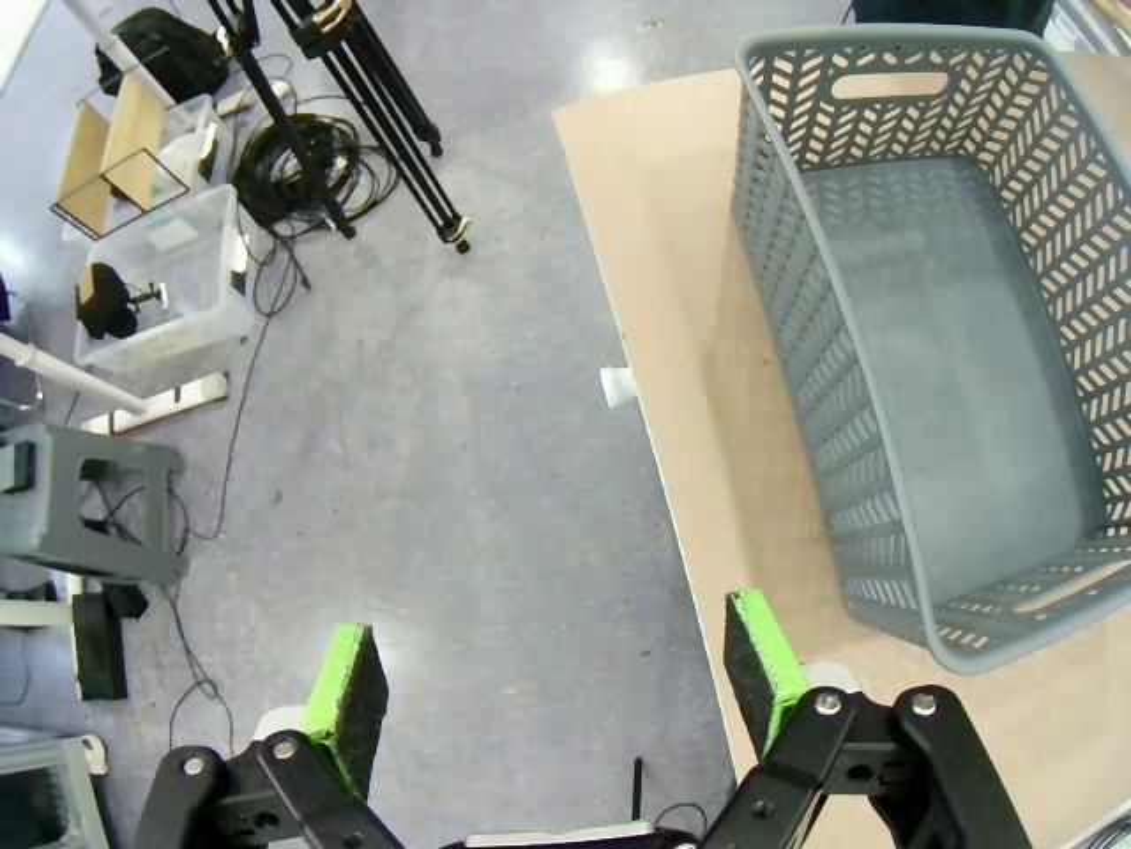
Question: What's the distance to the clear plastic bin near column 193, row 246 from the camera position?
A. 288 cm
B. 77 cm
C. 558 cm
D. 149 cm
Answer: D

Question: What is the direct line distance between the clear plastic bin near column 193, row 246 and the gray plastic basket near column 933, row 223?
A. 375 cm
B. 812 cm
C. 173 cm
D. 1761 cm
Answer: C

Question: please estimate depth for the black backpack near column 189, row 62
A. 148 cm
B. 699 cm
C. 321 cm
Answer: A

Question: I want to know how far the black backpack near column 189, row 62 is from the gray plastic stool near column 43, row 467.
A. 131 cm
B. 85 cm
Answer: A

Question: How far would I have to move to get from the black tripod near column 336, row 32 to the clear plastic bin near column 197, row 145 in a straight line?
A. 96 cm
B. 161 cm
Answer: A

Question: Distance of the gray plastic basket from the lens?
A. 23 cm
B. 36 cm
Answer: B

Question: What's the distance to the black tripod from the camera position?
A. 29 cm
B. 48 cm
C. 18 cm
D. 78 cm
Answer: D

